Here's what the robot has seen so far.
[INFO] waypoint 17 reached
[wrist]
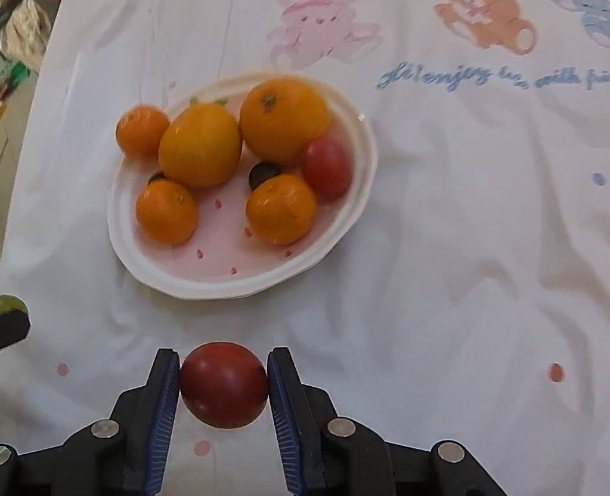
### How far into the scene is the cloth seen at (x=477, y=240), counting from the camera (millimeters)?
about 199 mm

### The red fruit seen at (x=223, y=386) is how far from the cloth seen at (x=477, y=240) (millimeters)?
about 164 mm

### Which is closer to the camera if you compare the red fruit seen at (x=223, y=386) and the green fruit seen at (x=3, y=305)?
the red fruit

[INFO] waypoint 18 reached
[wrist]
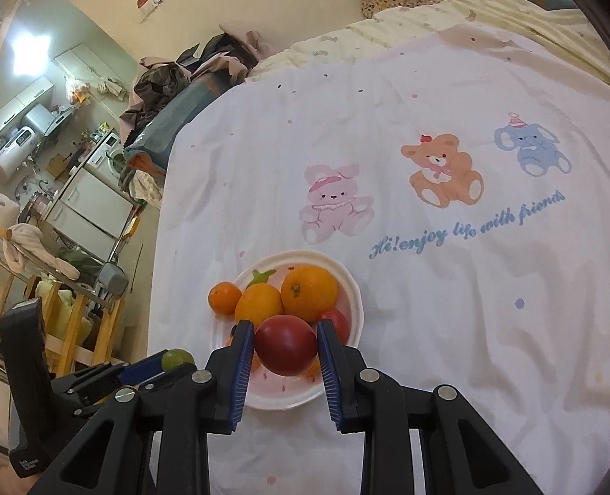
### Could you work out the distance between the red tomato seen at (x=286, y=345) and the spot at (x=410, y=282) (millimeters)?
about 190 mm

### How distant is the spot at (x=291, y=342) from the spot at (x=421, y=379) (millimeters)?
about 166 mm

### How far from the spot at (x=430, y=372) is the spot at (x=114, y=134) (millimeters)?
about 3270 mm

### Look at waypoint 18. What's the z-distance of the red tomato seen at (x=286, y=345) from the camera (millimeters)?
about 107 mm

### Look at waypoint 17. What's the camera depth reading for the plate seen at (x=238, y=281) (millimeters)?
about 206 mm

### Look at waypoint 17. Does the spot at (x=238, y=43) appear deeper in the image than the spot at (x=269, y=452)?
yes

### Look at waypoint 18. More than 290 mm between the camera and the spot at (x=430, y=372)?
no

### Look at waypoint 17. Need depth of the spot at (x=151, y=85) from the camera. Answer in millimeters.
about 325 mm

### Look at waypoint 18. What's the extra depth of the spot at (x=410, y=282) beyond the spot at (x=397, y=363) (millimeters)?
about 37 mm

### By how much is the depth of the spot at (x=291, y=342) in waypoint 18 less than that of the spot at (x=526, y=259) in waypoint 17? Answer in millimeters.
80 mm

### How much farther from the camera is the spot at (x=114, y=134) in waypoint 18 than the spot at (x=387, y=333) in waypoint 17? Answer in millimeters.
1956 mm

